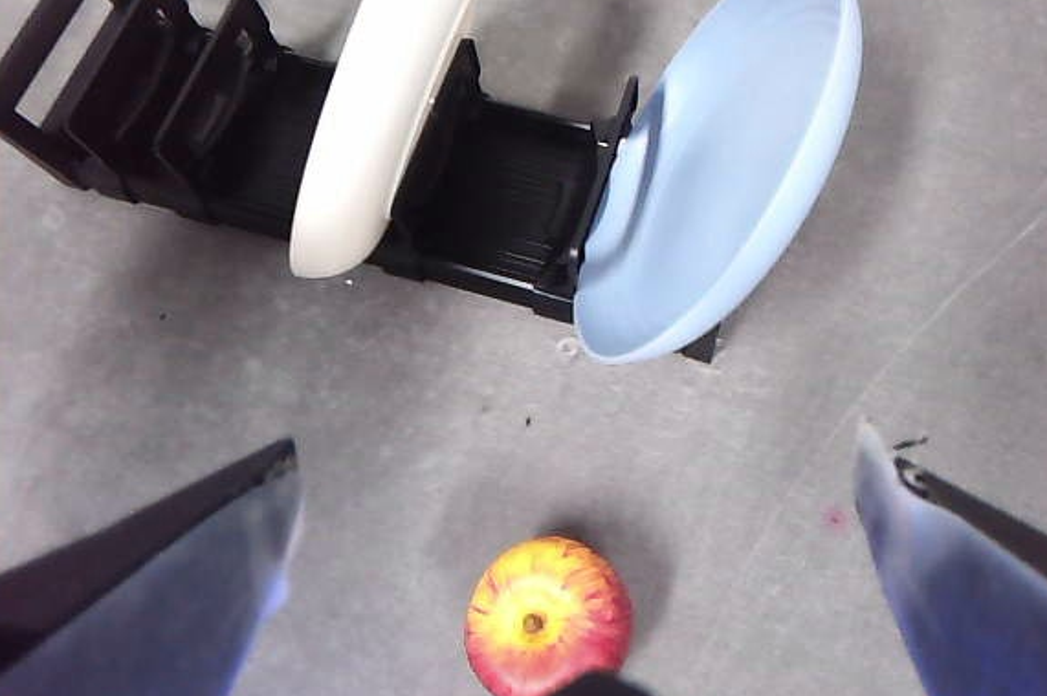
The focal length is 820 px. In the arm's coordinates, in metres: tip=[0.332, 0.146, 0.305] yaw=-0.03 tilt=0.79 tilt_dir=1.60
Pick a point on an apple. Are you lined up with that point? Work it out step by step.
Apple: at (549, 623)
Spot straight below the gripper: (611, 602)
Error right in the image ≈ -0.025 m
Error up in the image ≈ -0.013 m
Image right, in the arm's axes = (cos(yaw), sin(yaw)) = (cos(-0.03), sin(-0.03)) = (1.000, -0.030)
Image up, in the arm's axes = (-sin(yaw), cos(yaw)) = (0.030, 1.000)
Move = error right * image right + error up * image up = -0.025 * (1.000, -0.030) + (-0.013) * (0.030, 1.000) = (-0.025, -0.012) m
Target = tip + move = (0.332, 0.146) + (-0.025, -0.012) = (0.307, 0.134) m
Length of the move = sqrt((-0.025)^2 + (-0.012)^2) = 0.028 m
Lined up (within 0.02 m)? 0.028 >= 0.02, so no
